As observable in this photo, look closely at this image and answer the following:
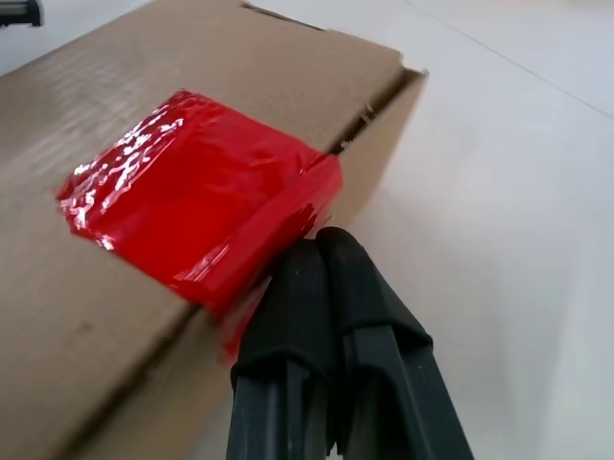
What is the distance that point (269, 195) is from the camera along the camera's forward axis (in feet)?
0.254

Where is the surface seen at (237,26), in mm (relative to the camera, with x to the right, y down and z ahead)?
(-20, -66, 121)

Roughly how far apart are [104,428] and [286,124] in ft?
0.240

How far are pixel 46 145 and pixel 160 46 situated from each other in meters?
0.048

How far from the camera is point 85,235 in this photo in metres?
0.072

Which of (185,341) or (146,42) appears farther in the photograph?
(146,42)

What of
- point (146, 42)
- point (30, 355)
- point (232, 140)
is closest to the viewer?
point (30, 355)

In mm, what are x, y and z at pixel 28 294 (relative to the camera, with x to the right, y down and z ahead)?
(-49, 12, 66)

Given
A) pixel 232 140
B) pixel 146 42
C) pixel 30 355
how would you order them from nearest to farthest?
1. pixel 30 355
2. pixel 232 140
3. pixel 146 42

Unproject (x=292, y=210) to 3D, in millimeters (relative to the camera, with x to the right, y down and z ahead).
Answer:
(-2, -4, 79)

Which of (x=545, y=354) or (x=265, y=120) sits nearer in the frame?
(x=265, y=120)

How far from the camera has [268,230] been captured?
2.97 inches

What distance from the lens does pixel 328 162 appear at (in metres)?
0.085

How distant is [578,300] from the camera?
156mm

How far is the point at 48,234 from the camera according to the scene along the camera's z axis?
73 millimetres

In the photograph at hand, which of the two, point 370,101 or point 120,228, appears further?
point 370,101

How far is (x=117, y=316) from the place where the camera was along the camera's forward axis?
0.209 feet

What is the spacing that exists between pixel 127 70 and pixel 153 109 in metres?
0.023

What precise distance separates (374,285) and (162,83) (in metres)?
0.080

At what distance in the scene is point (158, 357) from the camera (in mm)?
63

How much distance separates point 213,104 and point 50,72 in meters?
0.054

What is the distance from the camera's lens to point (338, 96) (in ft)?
0.327
